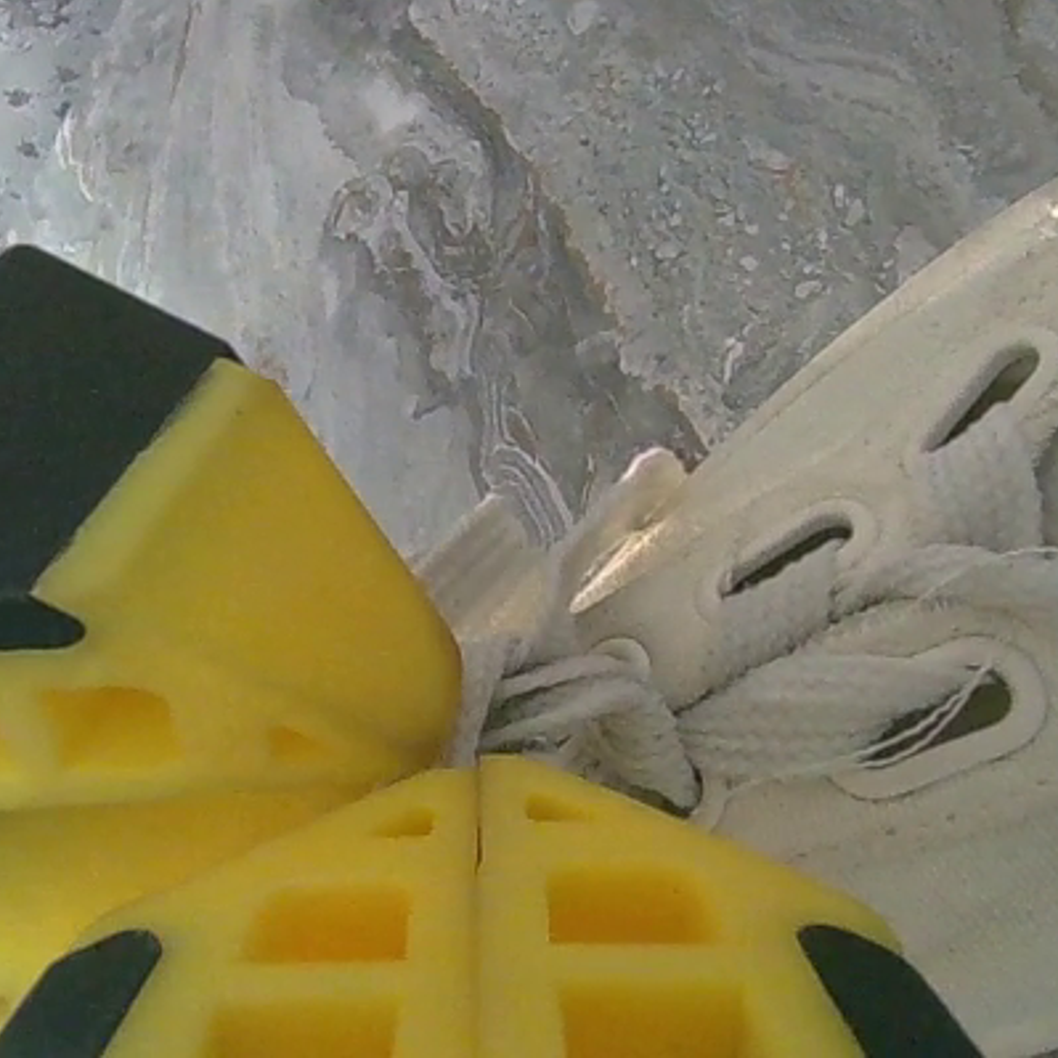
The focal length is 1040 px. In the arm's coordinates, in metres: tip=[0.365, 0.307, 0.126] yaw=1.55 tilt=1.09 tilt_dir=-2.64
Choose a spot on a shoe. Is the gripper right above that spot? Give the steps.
Shoe: at (993, 847)
Spot straight below the gripper: (690, 828)
Gap right in the image ~ 0.028 m
Gap up in the image ~ -0.003 m
Image right, in the arm's axes = (cos(yaw), sin(yaw)) = (cos(1.55), sin(1.55)) = (0.021, 1.000)
Image up, in the arm's axes = (-sin(yaw), cos(yaw)) = (-1.000, 0.021)
Move = gap right * image right + gap up * image up = 0.028 * (0.021, 1.000) + (-0.003) * (-1.000, 0.021) = (0.004, 0.028) m
New position = tip + move = (0.365, 0.307) + (0.004, 0.028) = (0.369, 0.335) m
Distance to move = sqrt(0.004**2 + 0.028**2) = 0.028 m
Lined up (within 0.02 m)? 0.028 >= 0.02, so no
